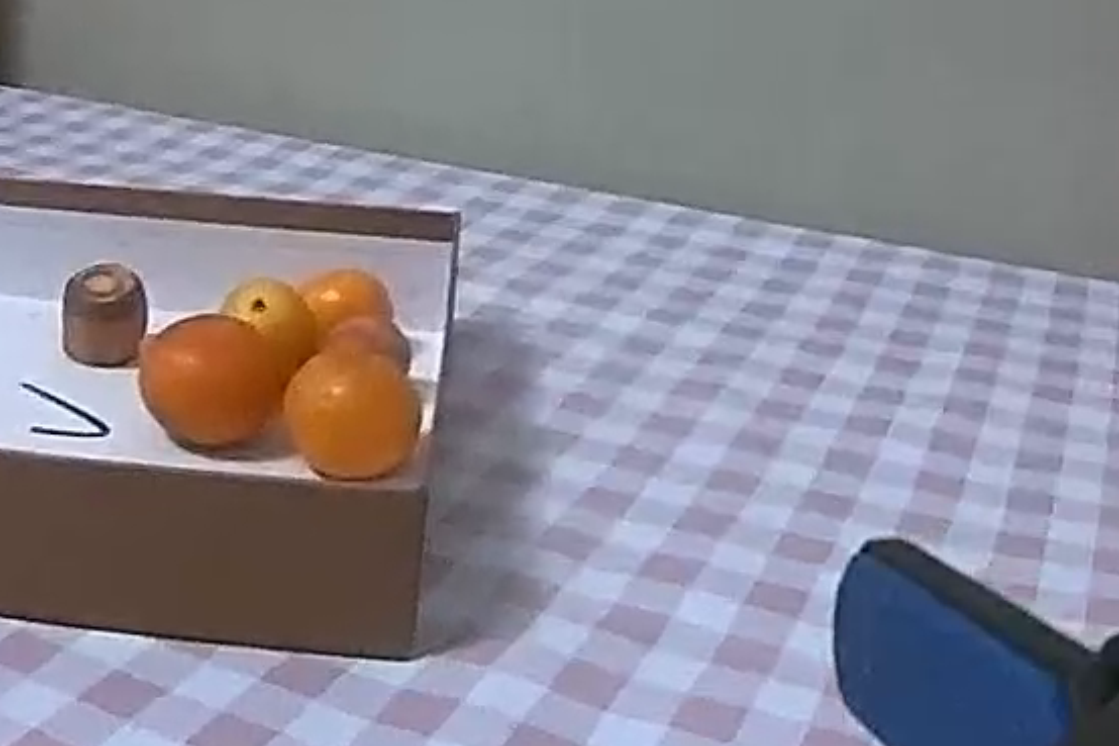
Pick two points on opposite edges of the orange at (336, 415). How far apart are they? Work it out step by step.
Physical size ≈ 3.9 cm
Edge pixels: (283, 415), (421, 415)
Size in the image = 421 - 283 = 138 px
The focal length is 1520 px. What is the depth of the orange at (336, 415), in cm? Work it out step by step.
Distance = focal length * physical size / size in the image = 1520 * 3.9 / 138 = 43.0 cm
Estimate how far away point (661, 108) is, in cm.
74.6
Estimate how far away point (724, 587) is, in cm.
38.0
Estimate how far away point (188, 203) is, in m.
0.543
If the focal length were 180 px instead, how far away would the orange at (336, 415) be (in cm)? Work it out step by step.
Distance = focal length * physical size / size in the image = 180 * 3.9 / 138 = 5.1 cm
